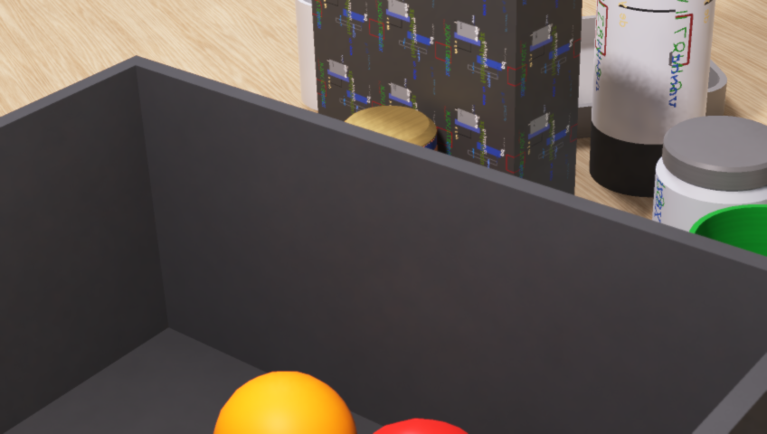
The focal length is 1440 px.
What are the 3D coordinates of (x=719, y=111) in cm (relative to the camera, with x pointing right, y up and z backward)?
(24.9, 7.8, -106.3)

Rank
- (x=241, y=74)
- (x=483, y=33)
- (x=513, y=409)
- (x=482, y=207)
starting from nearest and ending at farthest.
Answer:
(x=482, y=207) < (x=513, y=409) < (x=483, y=33) < (x=241, y=74)

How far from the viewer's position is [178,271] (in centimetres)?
81.2

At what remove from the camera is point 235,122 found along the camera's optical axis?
0.73 metres

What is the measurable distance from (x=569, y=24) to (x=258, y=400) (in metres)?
0.26

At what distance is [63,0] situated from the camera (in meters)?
1.32

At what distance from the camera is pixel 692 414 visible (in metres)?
0.62

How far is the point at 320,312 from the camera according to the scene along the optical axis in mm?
748

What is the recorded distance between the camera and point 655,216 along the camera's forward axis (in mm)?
822

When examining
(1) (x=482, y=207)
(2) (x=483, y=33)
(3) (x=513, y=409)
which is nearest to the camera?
(1) (x=482, y=207)

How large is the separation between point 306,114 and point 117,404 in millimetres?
201

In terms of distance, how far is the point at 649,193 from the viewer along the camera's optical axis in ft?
3.16

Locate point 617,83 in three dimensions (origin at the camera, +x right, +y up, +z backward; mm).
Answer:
(152, 87, -935)

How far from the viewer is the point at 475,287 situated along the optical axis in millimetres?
669

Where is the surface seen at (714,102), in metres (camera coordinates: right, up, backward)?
(0.243, 0.084, -1.054)

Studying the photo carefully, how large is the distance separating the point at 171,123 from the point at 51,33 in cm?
53.3

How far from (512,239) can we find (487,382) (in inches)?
3.35

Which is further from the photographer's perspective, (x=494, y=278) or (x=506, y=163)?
(x=506, y=163)

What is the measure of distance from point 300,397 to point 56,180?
0.18 m

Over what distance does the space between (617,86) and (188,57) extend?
41.1 cm

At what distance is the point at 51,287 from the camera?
75.6cm

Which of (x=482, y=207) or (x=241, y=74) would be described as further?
(x=241, y=74)

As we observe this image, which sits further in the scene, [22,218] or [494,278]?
[22,218]
